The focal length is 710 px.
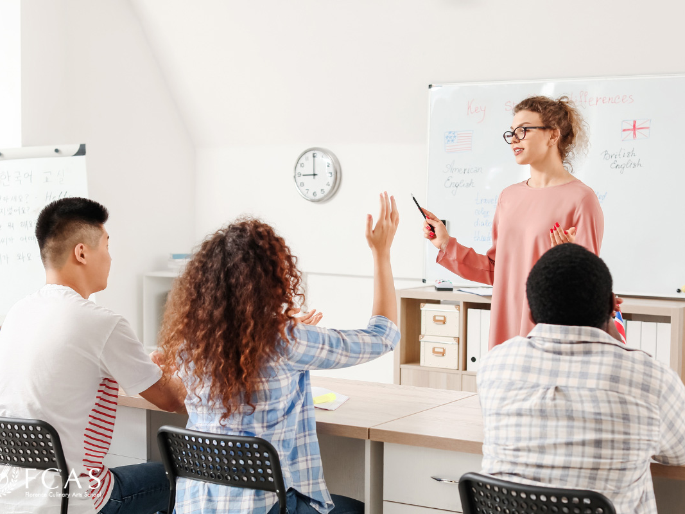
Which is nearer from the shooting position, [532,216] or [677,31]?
[532,216]

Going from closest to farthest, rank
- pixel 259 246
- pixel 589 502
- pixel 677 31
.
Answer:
pixel 589 502
pixel 259 246
pixel 677 31

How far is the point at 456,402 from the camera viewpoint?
6.43ft

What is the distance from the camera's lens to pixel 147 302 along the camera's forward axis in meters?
4.61

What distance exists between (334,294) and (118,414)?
8.26 feet

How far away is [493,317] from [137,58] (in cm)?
334

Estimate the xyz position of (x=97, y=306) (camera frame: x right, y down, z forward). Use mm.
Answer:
(-591, 118, 1709)

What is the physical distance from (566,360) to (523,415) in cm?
12

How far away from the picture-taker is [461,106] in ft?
12.8

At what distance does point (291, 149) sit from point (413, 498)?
3296mm

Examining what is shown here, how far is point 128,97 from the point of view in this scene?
179 inches

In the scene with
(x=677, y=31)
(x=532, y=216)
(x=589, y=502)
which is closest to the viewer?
(x=589, y=502)

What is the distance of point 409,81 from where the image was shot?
409cm

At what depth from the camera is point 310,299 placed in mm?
4725

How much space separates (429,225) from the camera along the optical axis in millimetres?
2233

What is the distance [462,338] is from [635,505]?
245cm

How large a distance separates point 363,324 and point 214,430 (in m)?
2.98

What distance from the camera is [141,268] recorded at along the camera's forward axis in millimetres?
4662

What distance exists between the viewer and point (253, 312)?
1.49m

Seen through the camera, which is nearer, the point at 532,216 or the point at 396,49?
the point at 532,216

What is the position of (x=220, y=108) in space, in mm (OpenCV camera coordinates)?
(-822, -997, 4787)

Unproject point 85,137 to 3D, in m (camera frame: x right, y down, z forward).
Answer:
(-1.54, -0.72, 4.26)

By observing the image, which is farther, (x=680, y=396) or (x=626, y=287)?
(x=626, y=287)
